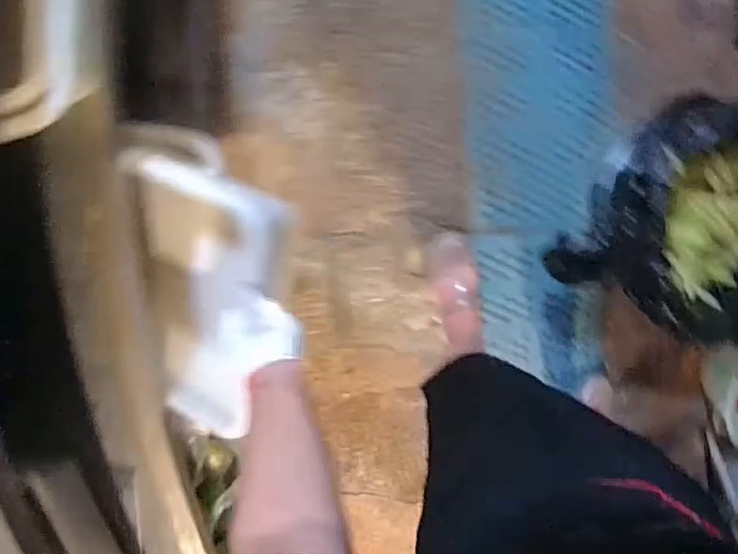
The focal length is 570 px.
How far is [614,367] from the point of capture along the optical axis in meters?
1.098

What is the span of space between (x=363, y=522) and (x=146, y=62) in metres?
1.074

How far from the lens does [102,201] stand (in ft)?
1.941

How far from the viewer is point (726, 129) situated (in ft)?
2.096

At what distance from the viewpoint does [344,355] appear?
1119mm

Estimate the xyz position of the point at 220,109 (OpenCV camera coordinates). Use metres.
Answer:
(-0.280, -0.303, 0.990)

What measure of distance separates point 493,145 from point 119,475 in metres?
0.837

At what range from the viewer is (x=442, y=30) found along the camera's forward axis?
947 mm

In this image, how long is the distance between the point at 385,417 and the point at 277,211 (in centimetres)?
66.7

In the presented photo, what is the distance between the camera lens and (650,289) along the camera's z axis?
0.690 m

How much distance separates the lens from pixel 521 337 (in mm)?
1091

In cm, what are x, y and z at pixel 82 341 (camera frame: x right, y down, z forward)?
(-35.7, 8.2, 63.6)

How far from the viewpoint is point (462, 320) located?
40.01 inches

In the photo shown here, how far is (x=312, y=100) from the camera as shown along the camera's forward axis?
989mm

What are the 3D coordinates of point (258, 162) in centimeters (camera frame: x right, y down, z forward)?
(-20.9, -20.9, 103.1)

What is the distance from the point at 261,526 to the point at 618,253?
58.0 centimetres
